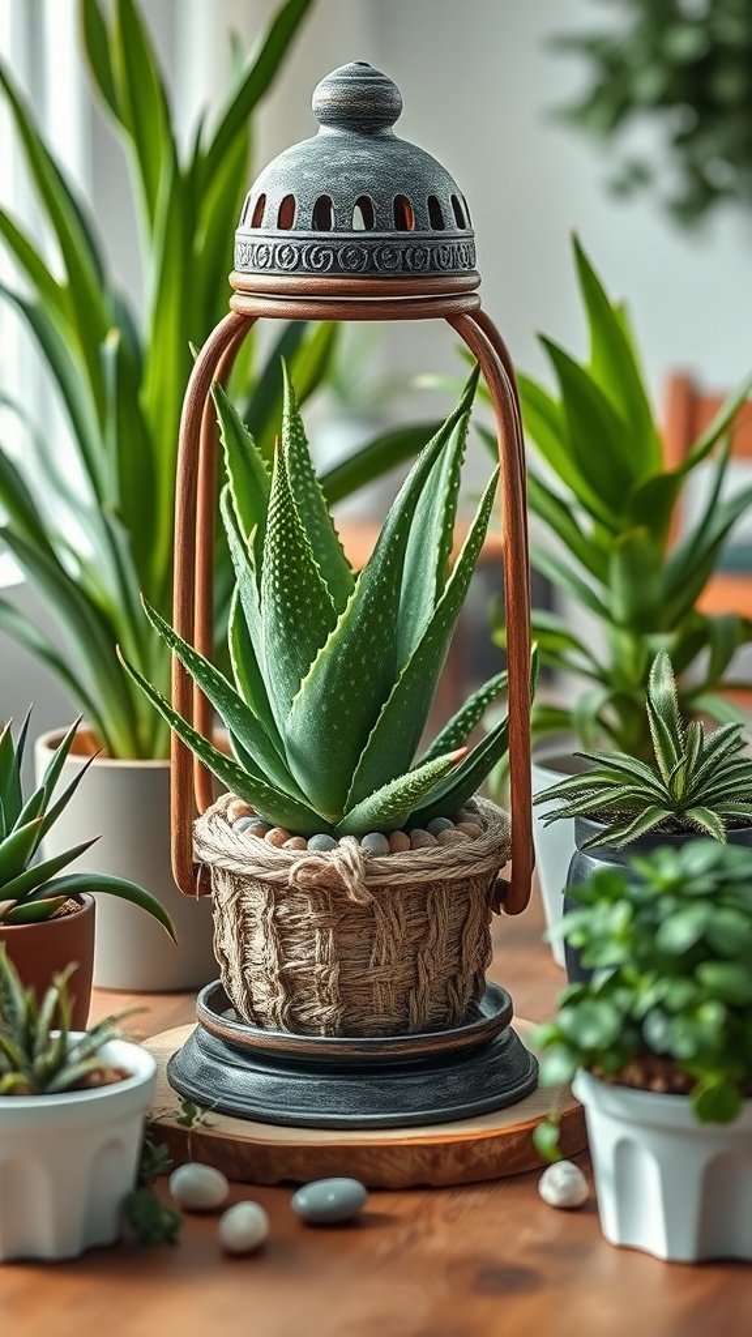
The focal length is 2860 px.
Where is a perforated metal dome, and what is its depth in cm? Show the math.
Pixel: (357, 197)
Endpoints: (250, 193), (464, 197)
Span in pixels = sqrt((464 - 250)^2 + (197 - 193)^2) = 214 px
True span ≈ 8.7 cm
Distance from the camera = focal length * true span / span in pixels = 2860 * 8.7 / 214 = 116.3 cm
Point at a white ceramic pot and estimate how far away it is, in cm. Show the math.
Pixel: (135, 858)
Endpoints: (84, 735), (171, 987)
Span in pixels = sqrt((171 - 84)^2 + (987 - 735)^2) = 267 px
True span ≈ 13.1 cm
Distance from the camera = focal length * true span / span in pixels = 2860 * 13.1 / 267 = 140.3 cm
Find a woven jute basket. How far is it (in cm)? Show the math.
Pixel: (353, 928)
Endpoints: (216, 923), (488, 934)
Span in pixels = sqrt((488 - 216)^2 + (934 - 923)^2) = 272 px
True span ≈ 11.3 cm
Distance from the camera = focal length * true span / span in pixels = 2860 * 11.3 / 272 = 118.8 cm
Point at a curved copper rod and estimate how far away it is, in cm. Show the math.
Pixel: (515, 593)
Endpoints: (486, 320), (522, 909)
Span in pixels = sqrt((522 - 486)^2 + (909 - 320)^2) = 590 px
True span ≈ 24.5 cm
Distance from the camera = focal length * true span / span in pixels = 2860 * 24.5 / 590 = 118.8 cm
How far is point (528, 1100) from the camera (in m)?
1.21
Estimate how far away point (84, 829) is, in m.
1.41
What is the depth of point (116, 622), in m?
1.52
